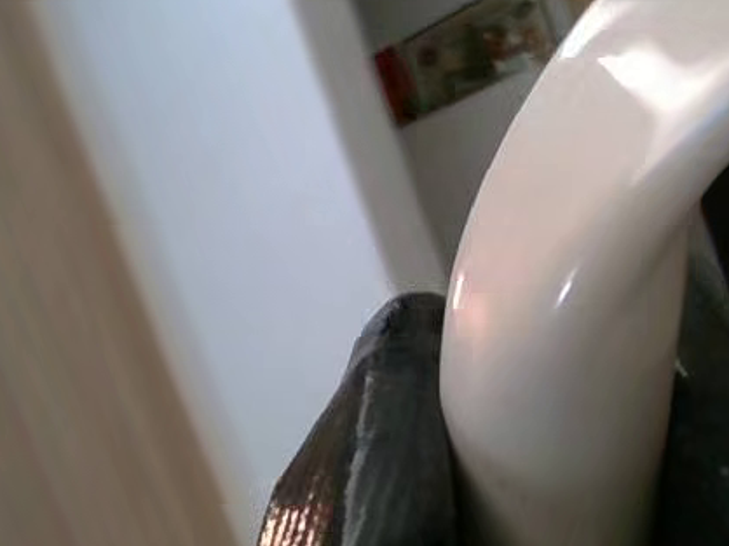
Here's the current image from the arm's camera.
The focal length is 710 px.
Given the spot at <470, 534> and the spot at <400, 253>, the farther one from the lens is the spot at <400, 253>.
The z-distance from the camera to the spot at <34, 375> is 92cm.
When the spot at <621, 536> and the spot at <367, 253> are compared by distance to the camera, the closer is the spot at <621, 536>.
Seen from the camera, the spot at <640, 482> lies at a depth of 6cm.
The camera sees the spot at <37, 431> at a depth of 90cm.
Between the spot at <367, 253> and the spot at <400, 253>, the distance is 5cm.
